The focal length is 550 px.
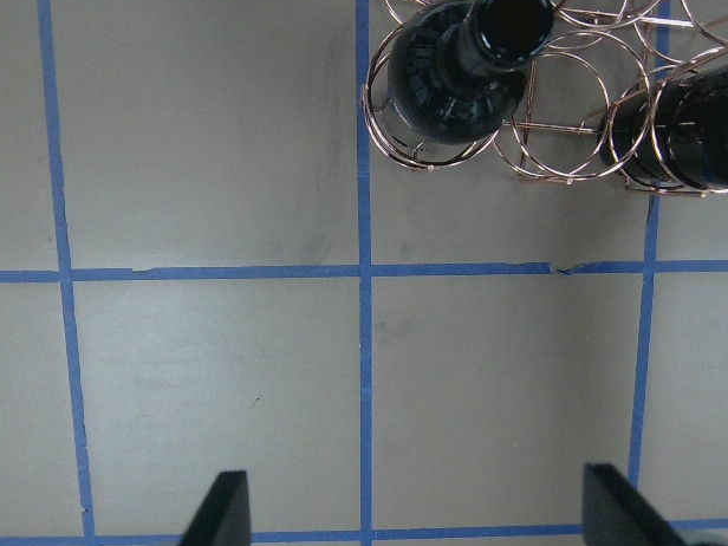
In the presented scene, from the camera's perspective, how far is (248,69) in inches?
16.67

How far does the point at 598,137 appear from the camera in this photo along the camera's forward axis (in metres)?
0.42

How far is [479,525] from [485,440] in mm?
81

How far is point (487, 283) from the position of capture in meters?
0.45

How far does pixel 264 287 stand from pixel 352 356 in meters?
0.09

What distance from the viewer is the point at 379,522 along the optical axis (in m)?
0.48

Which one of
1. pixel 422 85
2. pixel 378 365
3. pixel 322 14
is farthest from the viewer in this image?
pixel 378 365

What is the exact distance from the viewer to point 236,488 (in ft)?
0.44

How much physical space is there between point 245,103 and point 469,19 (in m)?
0.27

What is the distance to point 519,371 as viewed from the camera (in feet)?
1.52

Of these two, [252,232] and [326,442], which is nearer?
[252,232]

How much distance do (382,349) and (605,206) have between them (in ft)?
0.72

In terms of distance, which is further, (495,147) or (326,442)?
(326,442)

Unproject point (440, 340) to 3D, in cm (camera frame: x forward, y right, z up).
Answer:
(45.9, 6.4, -5.7)

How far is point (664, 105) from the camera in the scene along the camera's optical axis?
0.33m

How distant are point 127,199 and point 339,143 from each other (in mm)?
175

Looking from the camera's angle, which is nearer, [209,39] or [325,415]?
[209,39]

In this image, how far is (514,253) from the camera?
17.62 inches

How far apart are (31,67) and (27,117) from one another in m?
0.04

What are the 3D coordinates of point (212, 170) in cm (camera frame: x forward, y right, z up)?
(43.6, -12.0, 8.1)

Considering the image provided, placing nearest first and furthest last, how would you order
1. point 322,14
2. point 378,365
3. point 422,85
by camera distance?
point 422,85 < point 322,14 < point 378,365

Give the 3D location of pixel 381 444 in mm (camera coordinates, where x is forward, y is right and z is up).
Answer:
(473, 15, -149)

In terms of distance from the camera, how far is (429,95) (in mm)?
267
